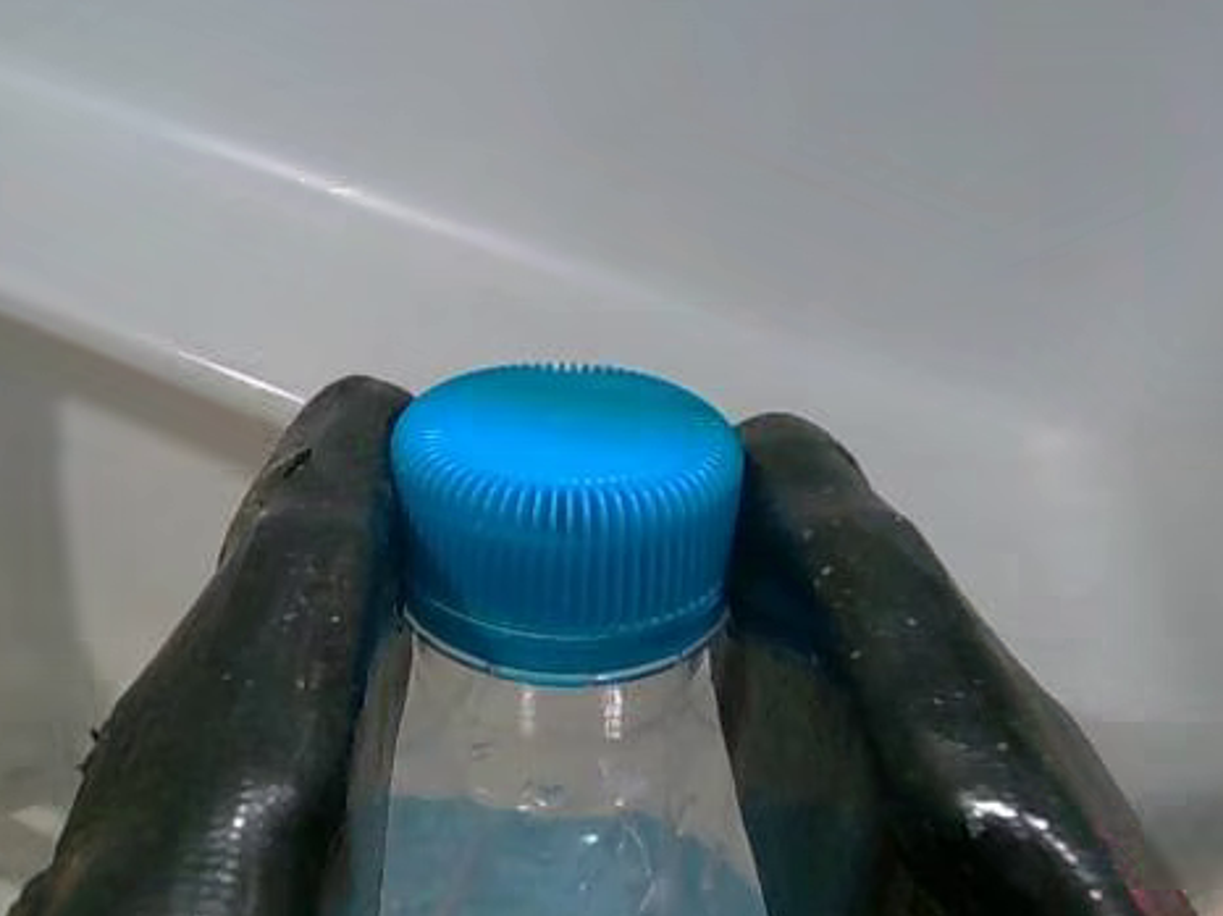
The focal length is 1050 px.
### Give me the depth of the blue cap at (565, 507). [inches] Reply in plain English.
The camera sees the blue cap at (565, 507) at a depth of 3.0 inches.

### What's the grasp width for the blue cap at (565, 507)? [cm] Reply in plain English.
Measured across, the blue cap at (565, 507) comes to 2.6 centimeters.

